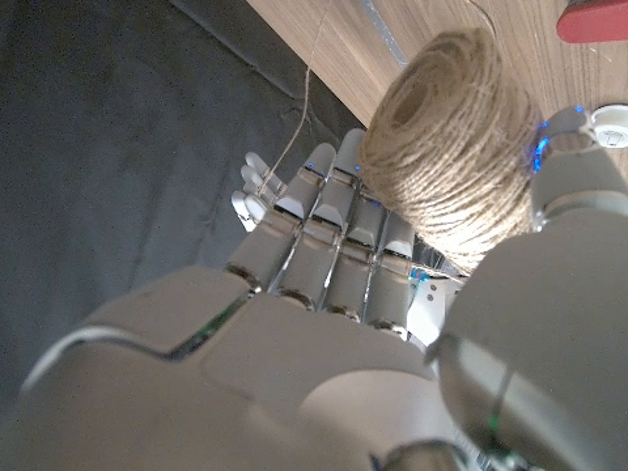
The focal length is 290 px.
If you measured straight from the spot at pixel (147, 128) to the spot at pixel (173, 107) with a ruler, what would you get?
5.3 centimeters
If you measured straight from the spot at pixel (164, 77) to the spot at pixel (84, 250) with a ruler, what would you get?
29.4 centimeters
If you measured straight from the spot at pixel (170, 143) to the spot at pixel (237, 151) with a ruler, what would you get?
11.2 centimeters
